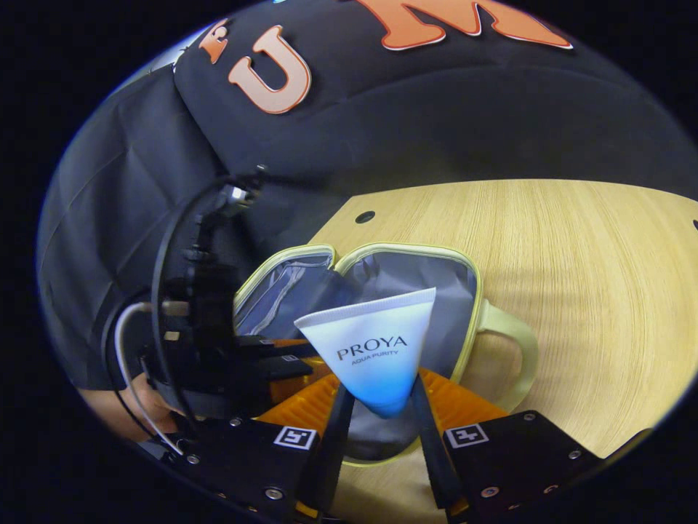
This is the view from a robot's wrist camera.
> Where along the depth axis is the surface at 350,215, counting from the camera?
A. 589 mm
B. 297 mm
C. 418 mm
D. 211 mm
A
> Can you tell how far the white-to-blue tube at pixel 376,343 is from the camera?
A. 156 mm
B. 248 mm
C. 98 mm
C
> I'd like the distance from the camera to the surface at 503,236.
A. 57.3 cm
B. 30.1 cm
B
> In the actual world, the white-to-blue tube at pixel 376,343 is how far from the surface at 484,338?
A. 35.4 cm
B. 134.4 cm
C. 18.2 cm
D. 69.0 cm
C
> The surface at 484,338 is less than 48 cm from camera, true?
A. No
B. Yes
B
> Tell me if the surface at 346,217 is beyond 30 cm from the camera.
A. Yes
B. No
A
